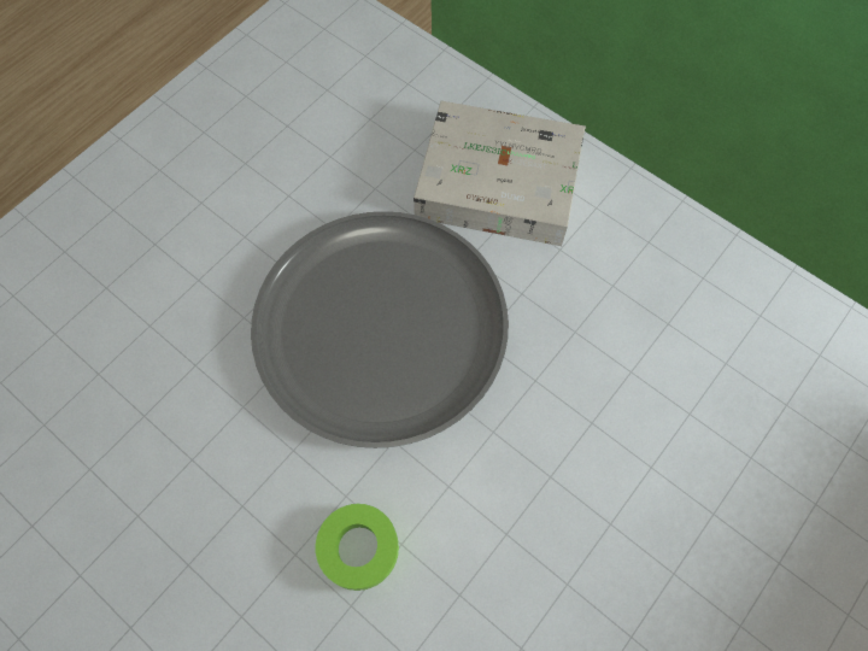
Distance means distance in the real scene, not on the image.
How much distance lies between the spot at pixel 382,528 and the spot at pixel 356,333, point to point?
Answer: approximately 17 cm
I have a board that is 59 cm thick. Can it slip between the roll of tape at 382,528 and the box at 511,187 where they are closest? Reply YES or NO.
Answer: NO
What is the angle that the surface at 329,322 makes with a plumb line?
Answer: approximately 90 degrees
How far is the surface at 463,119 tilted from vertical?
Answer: approximately 90 degrees
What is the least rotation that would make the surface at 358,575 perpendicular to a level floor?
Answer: approximately 90 degrees
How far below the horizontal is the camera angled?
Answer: approximately 66 degrees
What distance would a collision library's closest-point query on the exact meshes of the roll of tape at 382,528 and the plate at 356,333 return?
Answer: approximately 5 cm
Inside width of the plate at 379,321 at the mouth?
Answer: approximately 22 cm
